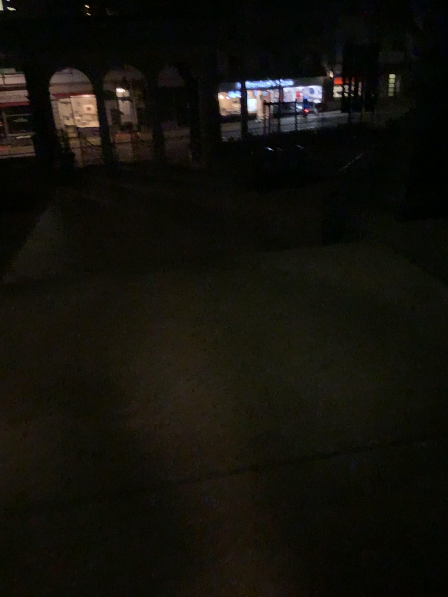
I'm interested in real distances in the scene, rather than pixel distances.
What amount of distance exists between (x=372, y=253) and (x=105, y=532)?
3.13 m

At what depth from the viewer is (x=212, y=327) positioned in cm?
316

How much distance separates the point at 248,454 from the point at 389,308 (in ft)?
5.23

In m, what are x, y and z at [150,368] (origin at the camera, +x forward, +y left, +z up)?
(2.78, 0.40, -0.38)

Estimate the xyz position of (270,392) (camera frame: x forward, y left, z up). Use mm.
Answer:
(2522, -228, -462)

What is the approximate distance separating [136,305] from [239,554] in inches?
81.7

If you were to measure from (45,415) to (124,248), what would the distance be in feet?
8.16

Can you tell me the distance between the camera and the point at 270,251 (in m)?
4.41

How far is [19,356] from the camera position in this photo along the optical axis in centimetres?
297

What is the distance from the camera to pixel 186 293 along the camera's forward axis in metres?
3.64

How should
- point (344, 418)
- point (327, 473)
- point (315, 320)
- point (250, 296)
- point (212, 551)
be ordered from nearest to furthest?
point (212, 551) → point (327, 473) → point (344, 418) → point (315, 320) → point (250, 296)

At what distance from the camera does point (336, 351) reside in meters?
2.83

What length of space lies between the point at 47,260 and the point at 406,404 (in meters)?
3.27

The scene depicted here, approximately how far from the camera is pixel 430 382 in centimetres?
250

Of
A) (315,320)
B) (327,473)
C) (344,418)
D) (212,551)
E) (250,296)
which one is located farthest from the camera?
(250,296)

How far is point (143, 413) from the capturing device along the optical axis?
2.41 meters

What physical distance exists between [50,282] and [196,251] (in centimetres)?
128

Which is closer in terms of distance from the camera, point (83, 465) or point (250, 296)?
point (83, 465)

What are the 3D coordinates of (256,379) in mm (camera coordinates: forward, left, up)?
(2625, -164, -419)

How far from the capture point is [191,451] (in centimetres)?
216

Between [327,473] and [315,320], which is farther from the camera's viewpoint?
[315,320]

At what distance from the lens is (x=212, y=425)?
7.58 feet

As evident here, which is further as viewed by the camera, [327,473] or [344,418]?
[344,418]
